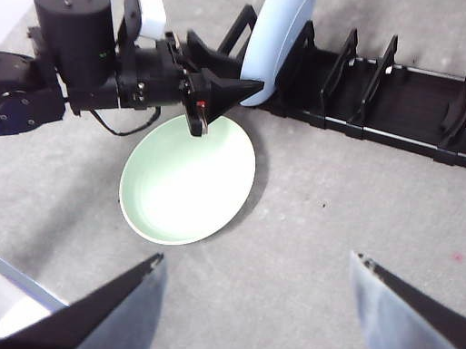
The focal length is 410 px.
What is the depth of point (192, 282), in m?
0.52
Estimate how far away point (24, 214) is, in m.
0.63
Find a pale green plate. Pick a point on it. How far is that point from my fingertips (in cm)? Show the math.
Where the fingertips would meet: at (269, 282), depth: about 12.3 cm
Pale green plate: at (184, 185), depth: about 58.1 cm
Ahead = object depth - fingertip depth = 58.1 - 12.3 = 45.8 cm
Right of the fingertips: about -11.6 cm
Down from the fingertips: about -2.8 cm
Straight-line distance = sqrt(ahead^2 + right^2 + down^2) = sqrt(45.8^2 + (-11.6)^2 + (-2.8)^2) = 47.3 cm
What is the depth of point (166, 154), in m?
0.60
